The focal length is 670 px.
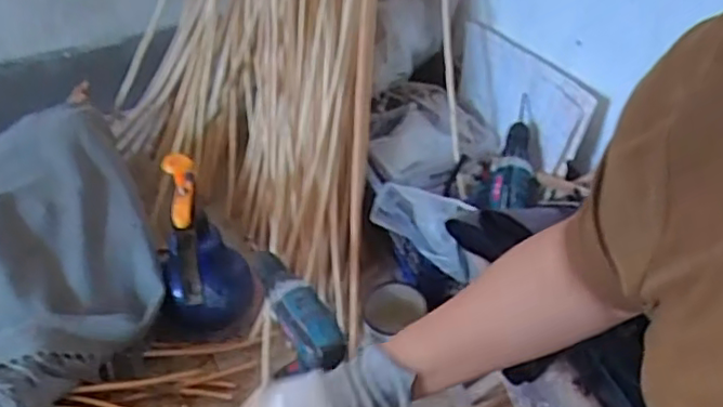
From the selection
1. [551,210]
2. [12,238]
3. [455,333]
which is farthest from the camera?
[12,238]

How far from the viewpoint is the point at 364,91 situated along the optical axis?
1.033 meters

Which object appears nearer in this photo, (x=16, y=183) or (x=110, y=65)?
(x=16, y=183)

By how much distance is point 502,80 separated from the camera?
1070mm

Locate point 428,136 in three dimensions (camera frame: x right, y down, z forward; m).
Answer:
(0.111, -0.111, 1.116)

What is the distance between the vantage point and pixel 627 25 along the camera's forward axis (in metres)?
0.894

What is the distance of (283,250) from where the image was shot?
3.428 ft

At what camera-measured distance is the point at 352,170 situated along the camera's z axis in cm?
103.9

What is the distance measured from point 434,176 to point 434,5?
287mm

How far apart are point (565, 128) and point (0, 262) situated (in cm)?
80.0

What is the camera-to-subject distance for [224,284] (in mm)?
935

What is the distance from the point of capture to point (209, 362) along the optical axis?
964 millimetres

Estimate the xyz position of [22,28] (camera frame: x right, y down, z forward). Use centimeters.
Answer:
(-58.9, -30.4, 116.3)

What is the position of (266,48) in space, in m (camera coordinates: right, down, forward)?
(-0.156, -0.255, 1.100)

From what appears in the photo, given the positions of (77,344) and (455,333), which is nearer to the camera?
(455,333)

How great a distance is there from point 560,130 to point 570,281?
1.622ft

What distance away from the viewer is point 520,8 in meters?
1.002

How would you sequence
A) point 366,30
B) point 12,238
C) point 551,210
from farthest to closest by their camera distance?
point 366,30 → point 12,238 → point 551,210

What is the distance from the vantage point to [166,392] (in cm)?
92.7

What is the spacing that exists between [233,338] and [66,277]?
249 millimetres

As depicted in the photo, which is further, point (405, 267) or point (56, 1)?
point (56, 1)

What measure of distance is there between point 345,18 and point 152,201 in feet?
1.633

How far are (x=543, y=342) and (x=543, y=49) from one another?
1.878 feet
